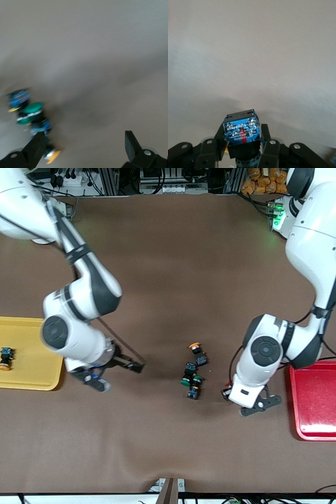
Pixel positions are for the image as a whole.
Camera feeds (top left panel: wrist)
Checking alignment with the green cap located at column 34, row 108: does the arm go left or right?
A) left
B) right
A) left
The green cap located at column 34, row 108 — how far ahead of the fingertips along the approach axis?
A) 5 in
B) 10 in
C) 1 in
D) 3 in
A) 5 in
